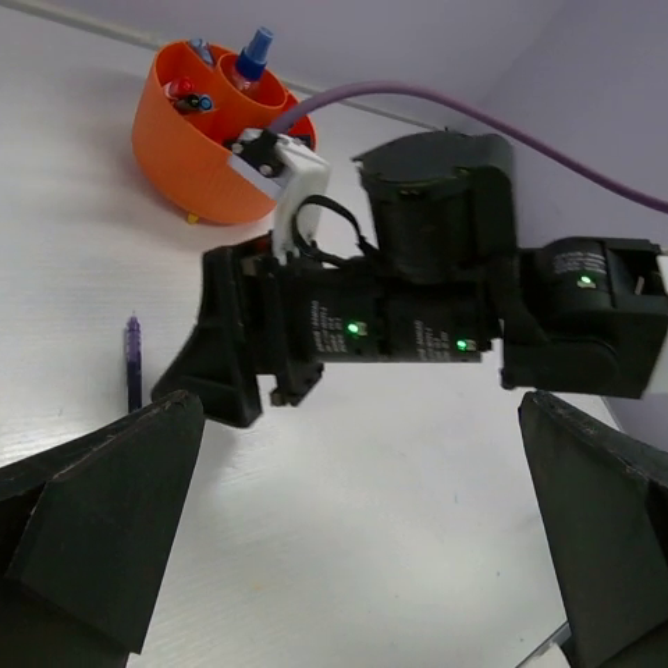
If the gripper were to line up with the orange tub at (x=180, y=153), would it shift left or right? left
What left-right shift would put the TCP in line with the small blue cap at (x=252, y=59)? left: 96 millimeters
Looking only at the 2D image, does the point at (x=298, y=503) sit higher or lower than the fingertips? lower
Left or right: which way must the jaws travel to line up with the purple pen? left
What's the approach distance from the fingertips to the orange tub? 303 millimeters
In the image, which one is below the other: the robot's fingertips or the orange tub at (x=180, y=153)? the robot's fingertips
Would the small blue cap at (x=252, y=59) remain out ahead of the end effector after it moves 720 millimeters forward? no
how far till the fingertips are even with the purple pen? 172 millimeters
